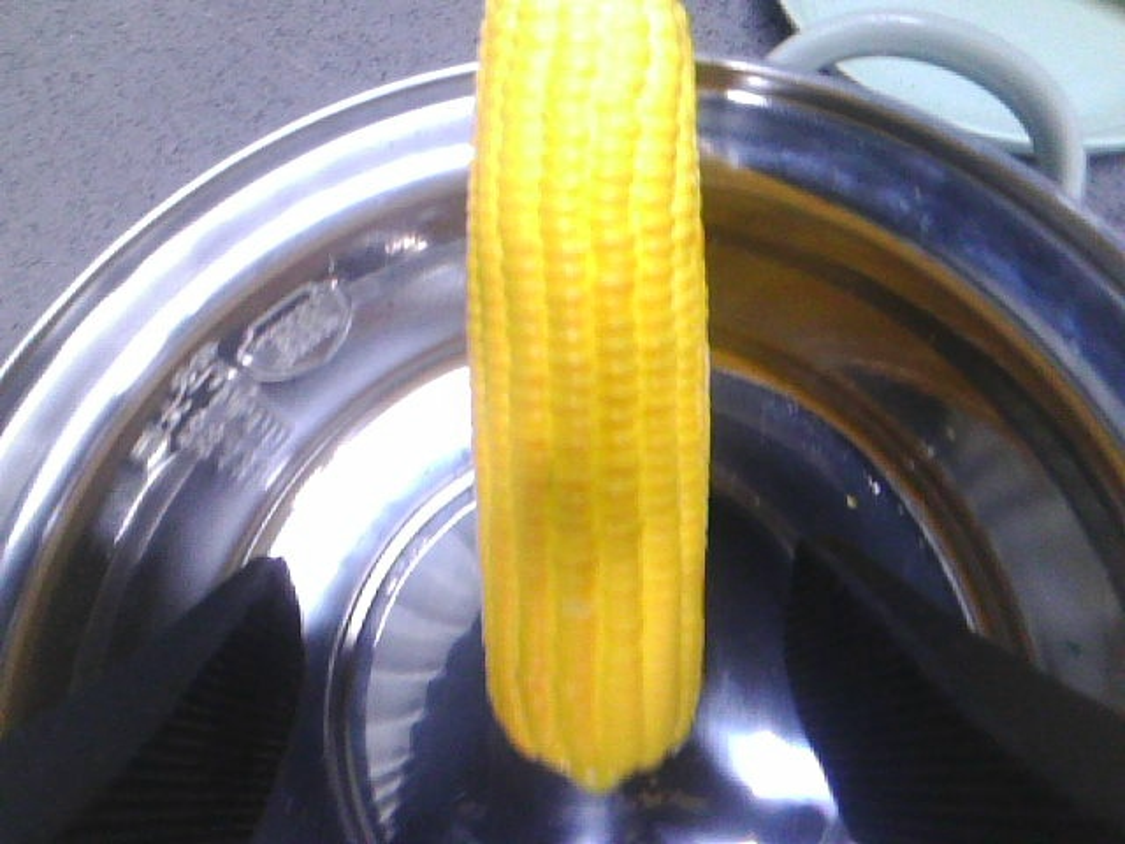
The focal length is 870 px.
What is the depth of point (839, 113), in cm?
17.5
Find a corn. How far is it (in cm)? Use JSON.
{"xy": [587, 294], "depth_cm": 14.5}
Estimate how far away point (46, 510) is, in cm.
17.0
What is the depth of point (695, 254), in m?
0.152
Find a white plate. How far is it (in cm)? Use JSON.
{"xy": [1076, 36], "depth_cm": 32.2}
